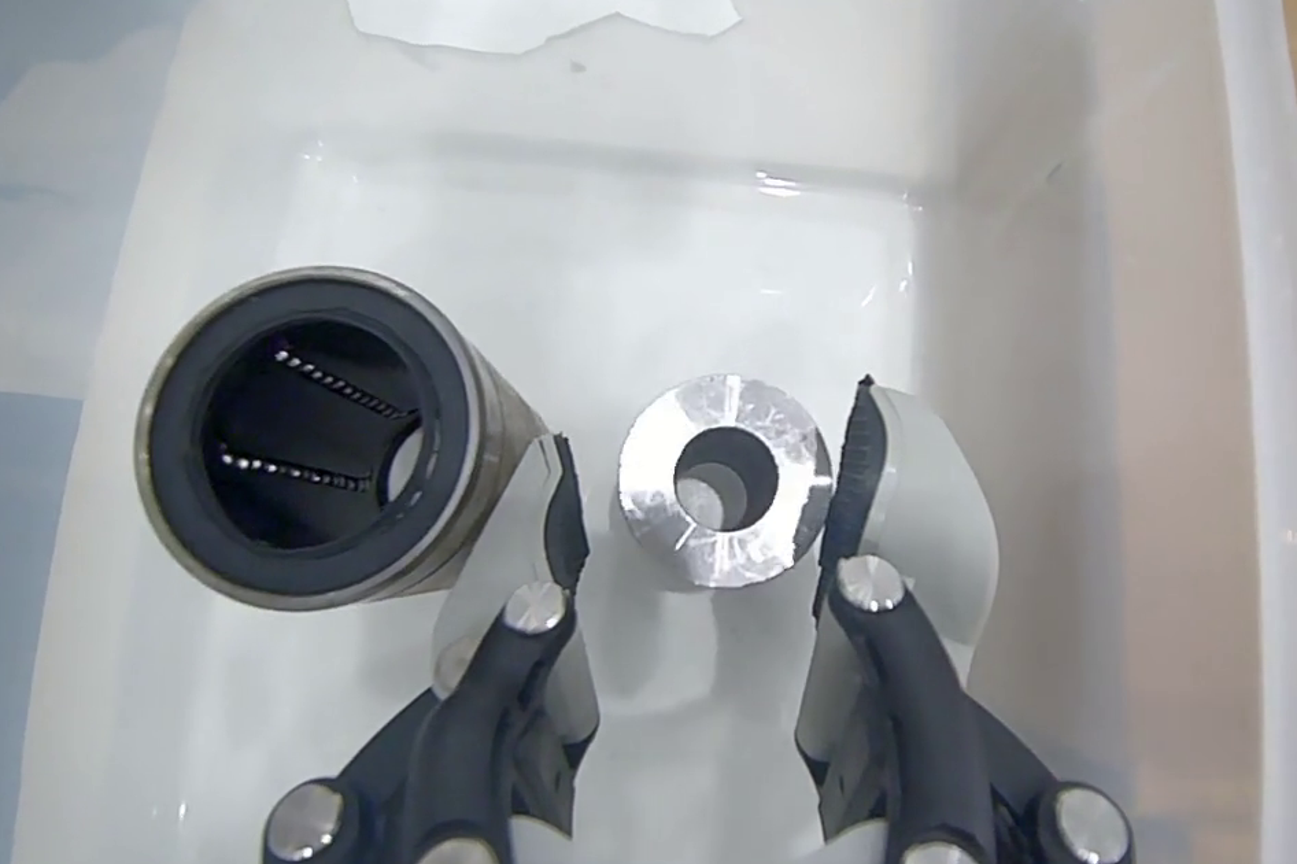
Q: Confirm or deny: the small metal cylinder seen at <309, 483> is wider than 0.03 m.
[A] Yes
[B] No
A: A
